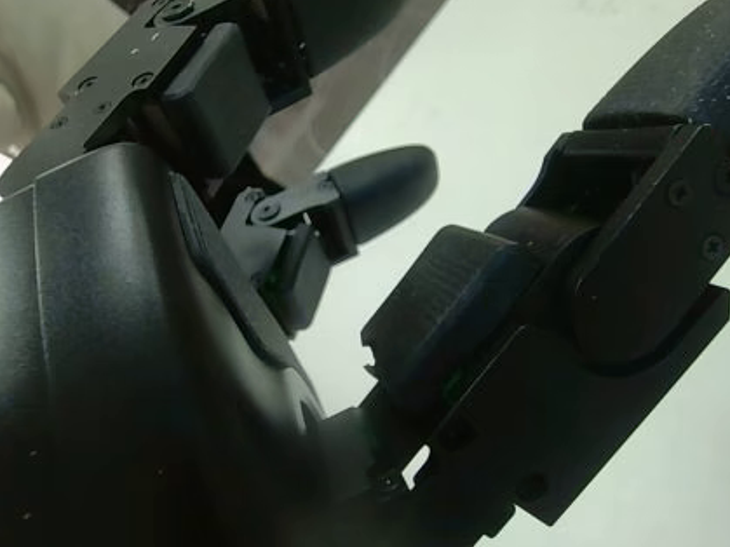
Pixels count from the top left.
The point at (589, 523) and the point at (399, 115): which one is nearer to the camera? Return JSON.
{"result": "point at (589, 523)"}
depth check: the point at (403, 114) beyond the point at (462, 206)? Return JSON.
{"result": true}
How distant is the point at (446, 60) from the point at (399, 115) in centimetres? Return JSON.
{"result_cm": 6}
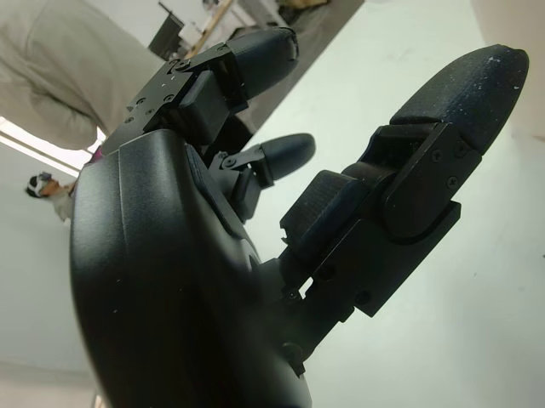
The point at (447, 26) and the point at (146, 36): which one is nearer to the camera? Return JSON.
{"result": "point at (447, 26)"}
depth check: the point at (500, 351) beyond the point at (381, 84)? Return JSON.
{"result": false}
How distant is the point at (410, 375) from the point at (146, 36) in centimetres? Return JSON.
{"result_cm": 337}
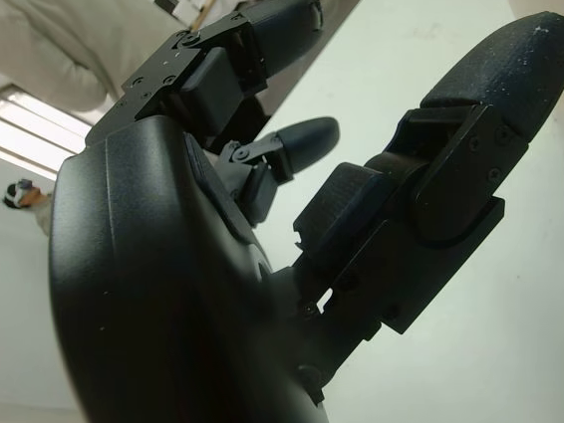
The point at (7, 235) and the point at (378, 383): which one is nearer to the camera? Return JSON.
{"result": "point at (378, 383)"}
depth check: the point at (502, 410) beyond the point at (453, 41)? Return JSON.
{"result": false}
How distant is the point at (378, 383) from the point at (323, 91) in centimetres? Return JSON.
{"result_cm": 36}
